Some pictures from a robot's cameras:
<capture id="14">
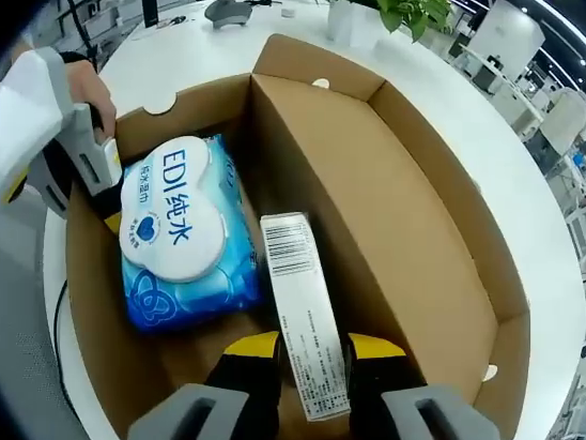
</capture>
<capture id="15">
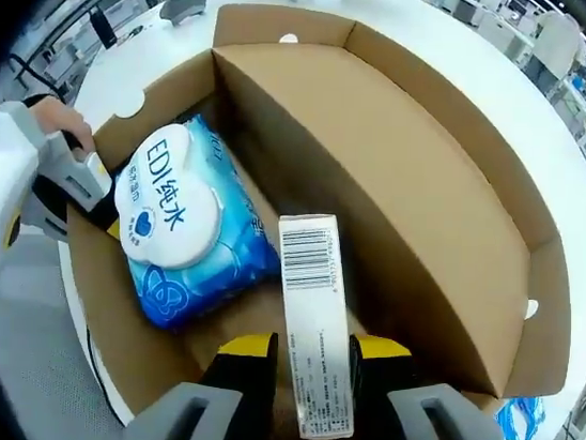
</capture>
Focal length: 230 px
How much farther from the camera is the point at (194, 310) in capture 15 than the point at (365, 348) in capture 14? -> 0.037m
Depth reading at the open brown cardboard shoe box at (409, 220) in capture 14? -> 0.130m
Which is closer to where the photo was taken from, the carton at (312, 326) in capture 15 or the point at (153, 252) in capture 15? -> the carton at (312, 326) in capture 15
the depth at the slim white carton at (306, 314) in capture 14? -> 0.102m
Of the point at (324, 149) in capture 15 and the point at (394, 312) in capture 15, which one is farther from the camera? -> the point at (394, 312) in capture 15
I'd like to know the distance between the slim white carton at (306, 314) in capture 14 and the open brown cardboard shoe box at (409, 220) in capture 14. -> 0.087m
